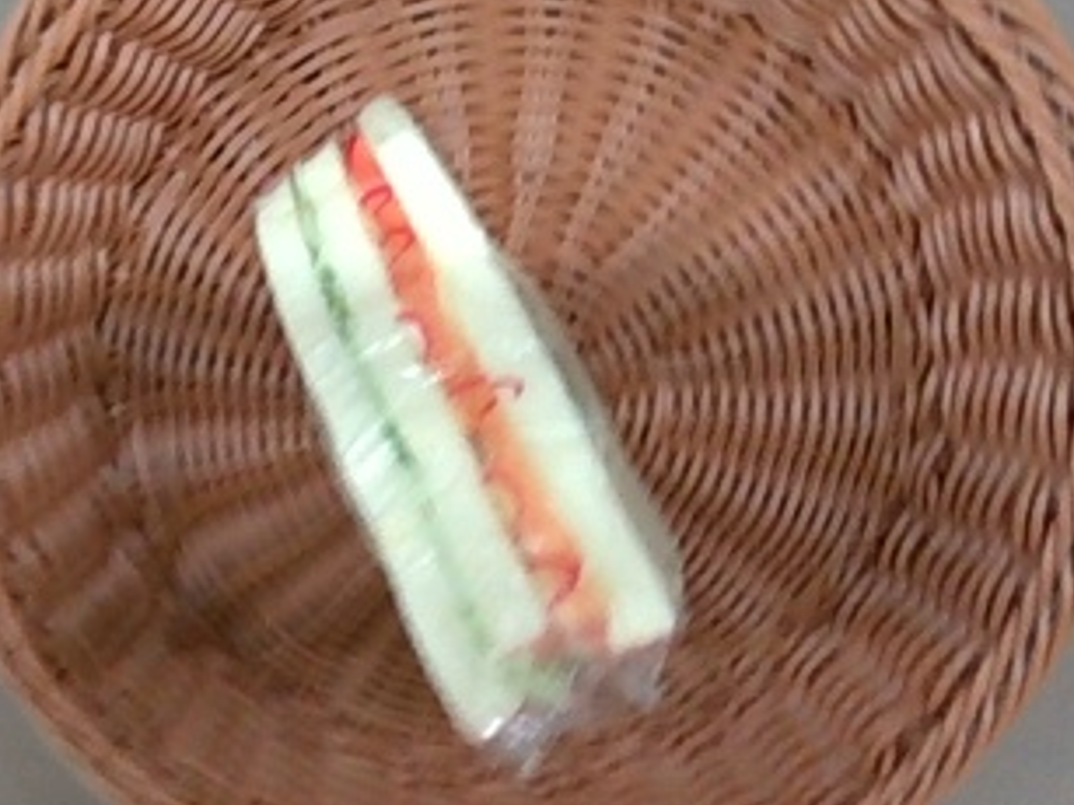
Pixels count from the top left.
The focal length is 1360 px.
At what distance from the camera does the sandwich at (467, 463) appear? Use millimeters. 279 mm
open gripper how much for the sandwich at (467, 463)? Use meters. 0.055 m
